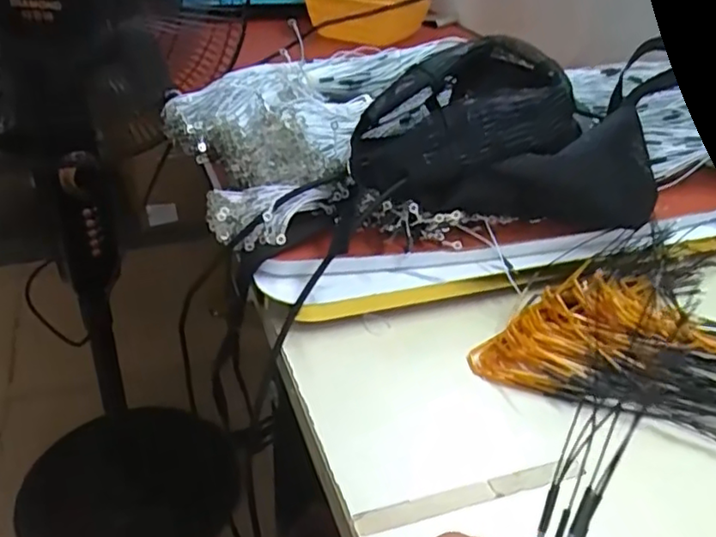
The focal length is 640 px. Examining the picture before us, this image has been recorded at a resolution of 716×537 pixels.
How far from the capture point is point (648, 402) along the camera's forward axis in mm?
449

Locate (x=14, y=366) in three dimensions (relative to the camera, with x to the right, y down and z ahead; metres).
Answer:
(-0.748, 0.214, 1.395)

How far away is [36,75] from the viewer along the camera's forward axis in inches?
27.72

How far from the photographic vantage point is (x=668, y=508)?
37.9cm

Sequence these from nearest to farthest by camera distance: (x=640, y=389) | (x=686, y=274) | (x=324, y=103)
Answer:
(x=640, y=389) < (x=686, y=274) < (x=324, y=103)

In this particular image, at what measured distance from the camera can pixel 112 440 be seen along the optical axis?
122.4cm

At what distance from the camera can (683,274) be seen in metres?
0.580

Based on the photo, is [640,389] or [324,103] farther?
[324,103]

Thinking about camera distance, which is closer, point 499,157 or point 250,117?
point 499,157

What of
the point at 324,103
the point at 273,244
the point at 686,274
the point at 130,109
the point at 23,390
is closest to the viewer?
the point at 273,244

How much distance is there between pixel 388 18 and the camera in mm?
1096

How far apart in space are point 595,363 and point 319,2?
33.81 inches

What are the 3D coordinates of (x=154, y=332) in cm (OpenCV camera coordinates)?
(-44.3, 14.0, 140.0)

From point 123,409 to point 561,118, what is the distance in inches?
40.57

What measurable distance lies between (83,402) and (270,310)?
3.432 feet

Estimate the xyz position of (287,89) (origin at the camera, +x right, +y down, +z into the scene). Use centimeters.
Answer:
(-6.8, -17.3, 61.9)

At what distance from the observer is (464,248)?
1.750 feet

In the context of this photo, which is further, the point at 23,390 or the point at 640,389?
the point at 23,390

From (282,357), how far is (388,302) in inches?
3.73

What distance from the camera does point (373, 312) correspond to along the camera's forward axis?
0.512 m

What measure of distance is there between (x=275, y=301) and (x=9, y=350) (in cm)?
118.7

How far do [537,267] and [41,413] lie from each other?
1231mm

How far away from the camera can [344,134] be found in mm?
572
